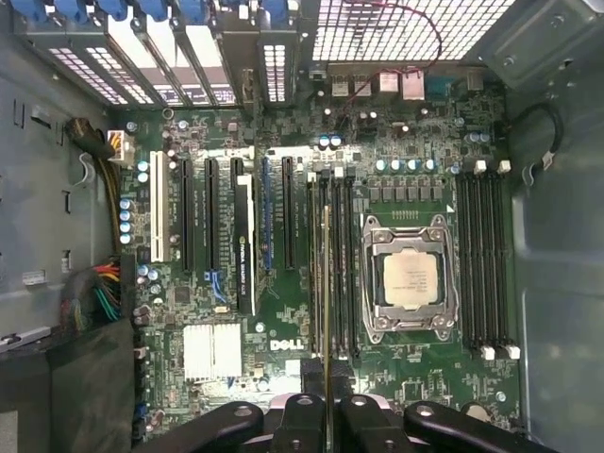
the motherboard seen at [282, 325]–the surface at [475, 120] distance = 0.234 m
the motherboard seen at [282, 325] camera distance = 0.300 m
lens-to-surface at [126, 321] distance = 0.267 m
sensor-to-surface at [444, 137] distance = 0.312 m
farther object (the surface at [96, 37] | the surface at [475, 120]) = the surface at [475, 120]
